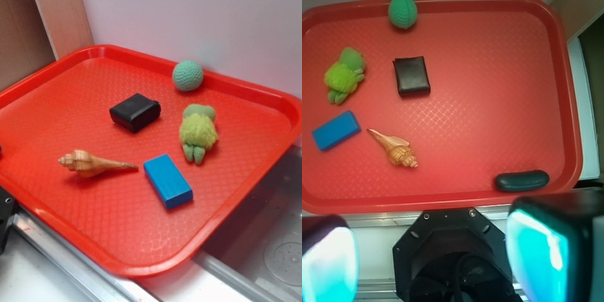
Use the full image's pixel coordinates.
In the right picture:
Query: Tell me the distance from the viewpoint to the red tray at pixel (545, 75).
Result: roughly 315mm
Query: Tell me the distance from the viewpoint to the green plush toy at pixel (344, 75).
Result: roughly 249mm
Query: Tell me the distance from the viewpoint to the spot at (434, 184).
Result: roughly 281mm
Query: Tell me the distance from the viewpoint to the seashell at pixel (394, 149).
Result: roughly 250mm
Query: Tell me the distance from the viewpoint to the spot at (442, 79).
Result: roughly 296mm
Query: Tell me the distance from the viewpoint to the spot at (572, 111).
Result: roughly 303mm
